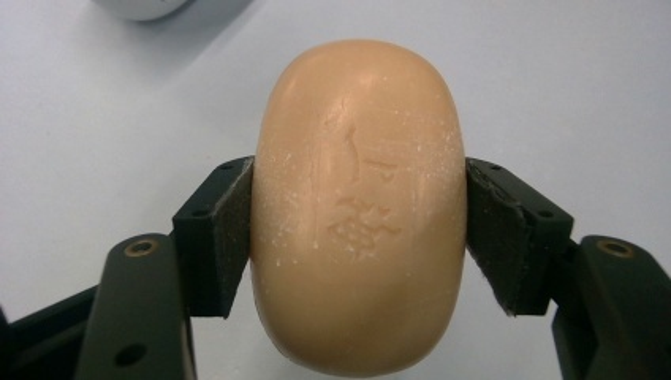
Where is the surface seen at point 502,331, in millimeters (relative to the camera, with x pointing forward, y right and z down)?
(178, 87, 74)

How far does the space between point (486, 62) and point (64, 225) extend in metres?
0.276

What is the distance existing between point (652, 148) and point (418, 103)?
212 millimetres

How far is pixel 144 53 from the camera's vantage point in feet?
0.741

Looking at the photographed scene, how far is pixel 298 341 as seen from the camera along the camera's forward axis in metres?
0.079

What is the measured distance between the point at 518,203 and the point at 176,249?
0.242 ft

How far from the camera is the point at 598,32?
0.228 metres

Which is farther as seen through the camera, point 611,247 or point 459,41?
point 459,41

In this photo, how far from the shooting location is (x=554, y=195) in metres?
0.200

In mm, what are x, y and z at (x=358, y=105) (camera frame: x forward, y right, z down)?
(81, 5, -20)

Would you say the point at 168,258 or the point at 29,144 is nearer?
the point at 168,258

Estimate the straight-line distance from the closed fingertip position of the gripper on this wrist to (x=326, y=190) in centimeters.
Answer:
3.2

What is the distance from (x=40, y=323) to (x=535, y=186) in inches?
8.77

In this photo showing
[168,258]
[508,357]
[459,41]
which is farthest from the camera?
[459,41]

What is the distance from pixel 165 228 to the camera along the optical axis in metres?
0.195

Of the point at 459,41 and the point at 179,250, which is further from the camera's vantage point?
the point at 459,41

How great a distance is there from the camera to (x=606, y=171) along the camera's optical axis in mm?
203

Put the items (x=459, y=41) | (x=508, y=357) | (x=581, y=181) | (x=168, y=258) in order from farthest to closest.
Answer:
(x=459, y=41)
(x=581, y=181)
(x=508, y=357)
(x=168, y=258)

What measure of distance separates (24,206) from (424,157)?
235 mm

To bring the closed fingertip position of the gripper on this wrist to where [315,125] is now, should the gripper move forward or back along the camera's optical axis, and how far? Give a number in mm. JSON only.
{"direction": "back", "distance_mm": 27}

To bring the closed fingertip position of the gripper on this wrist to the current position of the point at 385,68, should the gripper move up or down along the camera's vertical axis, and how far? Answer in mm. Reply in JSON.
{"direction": "up", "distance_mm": 26}

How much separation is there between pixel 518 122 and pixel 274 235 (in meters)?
0.191

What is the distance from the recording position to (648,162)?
20.5 centimetres

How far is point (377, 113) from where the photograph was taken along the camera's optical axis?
81 mm

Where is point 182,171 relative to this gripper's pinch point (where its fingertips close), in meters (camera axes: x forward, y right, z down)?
(0.096, -0.096, -0.006)

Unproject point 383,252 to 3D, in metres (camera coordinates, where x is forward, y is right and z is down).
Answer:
(0.075, 0.011, 0.014)

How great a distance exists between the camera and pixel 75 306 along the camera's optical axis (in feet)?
0.214
